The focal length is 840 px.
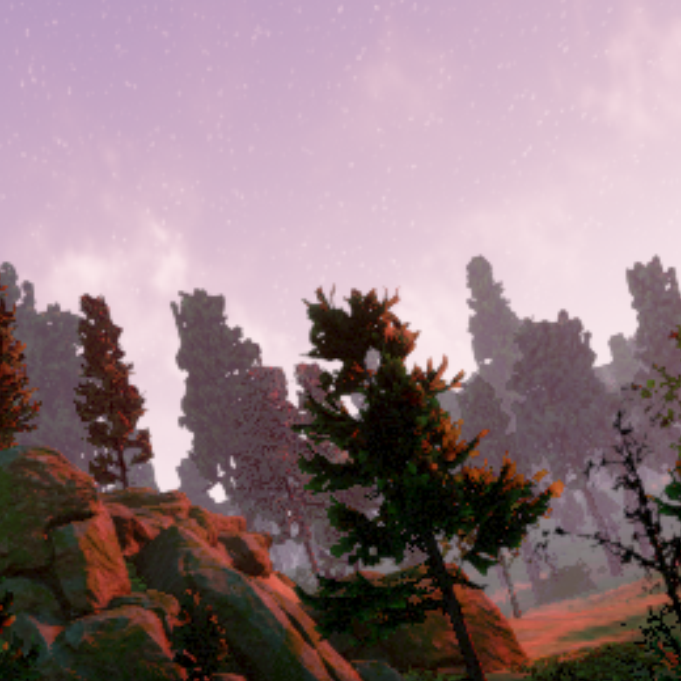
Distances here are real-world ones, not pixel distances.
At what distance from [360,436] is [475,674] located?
6374 millimetres

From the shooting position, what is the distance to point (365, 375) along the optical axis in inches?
854

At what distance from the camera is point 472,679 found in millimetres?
18985

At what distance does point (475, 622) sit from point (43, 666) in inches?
730

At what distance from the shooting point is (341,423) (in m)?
20.6

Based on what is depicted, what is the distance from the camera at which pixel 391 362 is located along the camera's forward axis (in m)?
19.6

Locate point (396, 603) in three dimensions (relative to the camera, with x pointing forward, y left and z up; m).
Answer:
(18.21, -1.26, -5.97)

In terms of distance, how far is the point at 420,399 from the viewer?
19.0m

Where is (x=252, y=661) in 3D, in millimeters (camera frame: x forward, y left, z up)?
(28296, 3097, -11423)

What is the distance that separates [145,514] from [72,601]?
1552cm

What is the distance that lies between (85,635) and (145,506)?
699 inches

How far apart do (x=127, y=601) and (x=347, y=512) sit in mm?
10763

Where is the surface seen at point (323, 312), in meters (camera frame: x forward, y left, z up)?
(21.78, 0.46, 0.57)

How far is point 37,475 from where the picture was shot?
29658 millimetres

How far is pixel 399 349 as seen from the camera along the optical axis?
20874mm

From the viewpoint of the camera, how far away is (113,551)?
97.4 ft

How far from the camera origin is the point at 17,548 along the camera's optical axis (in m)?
27.9
